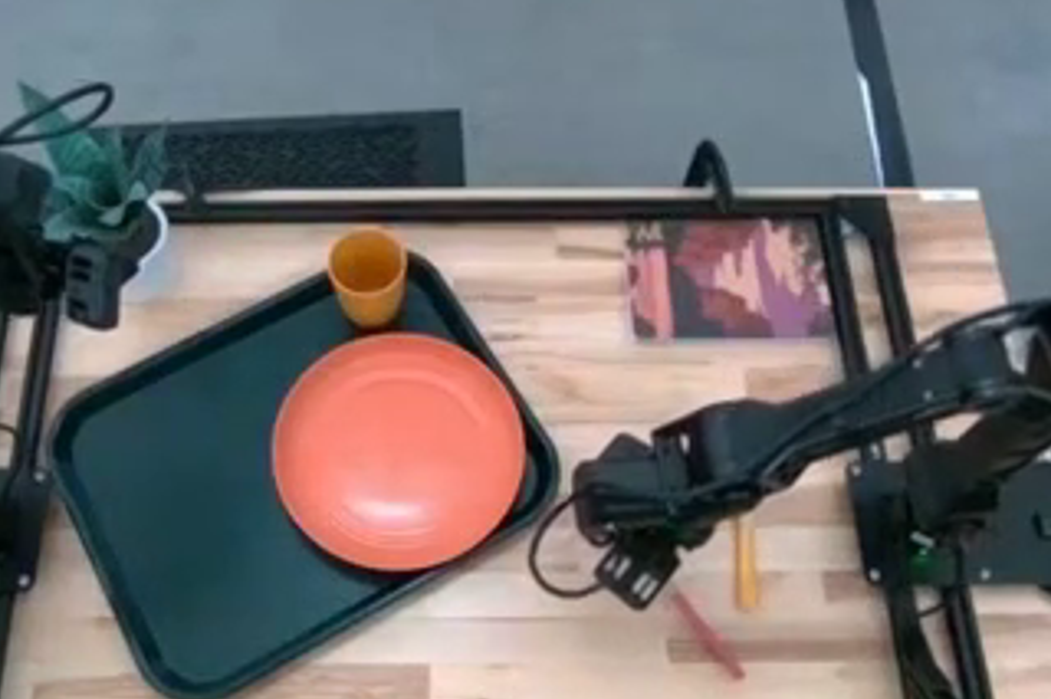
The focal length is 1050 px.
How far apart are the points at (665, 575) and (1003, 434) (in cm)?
29.1
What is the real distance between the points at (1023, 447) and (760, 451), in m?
0.208
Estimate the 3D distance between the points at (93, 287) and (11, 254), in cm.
6.8
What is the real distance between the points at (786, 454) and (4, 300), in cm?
56.4
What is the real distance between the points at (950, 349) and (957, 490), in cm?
23.9
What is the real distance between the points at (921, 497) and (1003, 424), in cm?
13.8
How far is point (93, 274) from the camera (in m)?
0.716
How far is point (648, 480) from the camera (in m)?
0.818
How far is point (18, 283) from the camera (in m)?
0.737
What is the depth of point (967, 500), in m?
0.876
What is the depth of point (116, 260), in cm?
72.2
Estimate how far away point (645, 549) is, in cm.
92.6
